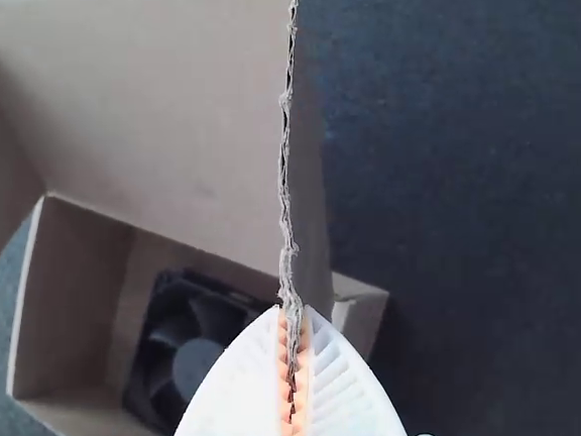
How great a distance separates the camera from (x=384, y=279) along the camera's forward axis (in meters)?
0.294

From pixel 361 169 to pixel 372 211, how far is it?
0.025 meters

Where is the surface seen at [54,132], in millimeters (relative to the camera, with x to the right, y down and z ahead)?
(-101, -37, 217)

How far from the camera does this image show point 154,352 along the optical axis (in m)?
0.309

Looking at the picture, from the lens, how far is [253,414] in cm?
11.1

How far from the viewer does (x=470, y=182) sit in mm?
283

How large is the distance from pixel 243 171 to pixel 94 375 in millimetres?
225

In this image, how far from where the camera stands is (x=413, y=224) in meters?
0.292

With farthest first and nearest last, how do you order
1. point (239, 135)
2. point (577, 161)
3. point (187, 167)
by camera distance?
point (577, 161)
point (187, 167)
point (239, 135)

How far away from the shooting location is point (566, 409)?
249 mm

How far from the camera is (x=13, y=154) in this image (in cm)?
22.9

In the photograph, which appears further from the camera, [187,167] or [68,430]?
[68,430]

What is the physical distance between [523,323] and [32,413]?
275mm

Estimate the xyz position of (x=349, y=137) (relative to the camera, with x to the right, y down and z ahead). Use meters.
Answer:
(0.033, -0.045, 0.310)

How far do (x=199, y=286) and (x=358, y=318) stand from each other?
104 millimetres

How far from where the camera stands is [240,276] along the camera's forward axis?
1.055ft

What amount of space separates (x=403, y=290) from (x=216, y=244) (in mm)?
112

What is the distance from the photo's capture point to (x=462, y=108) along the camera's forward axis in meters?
0.288

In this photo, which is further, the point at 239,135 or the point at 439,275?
the point at 439,275

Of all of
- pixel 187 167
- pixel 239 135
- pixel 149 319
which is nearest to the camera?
pixel 239 135

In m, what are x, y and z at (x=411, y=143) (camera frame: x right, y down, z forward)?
(0.066, -0.041, 0.297)

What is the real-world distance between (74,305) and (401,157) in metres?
0.209

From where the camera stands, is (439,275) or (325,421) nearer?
(325,421)
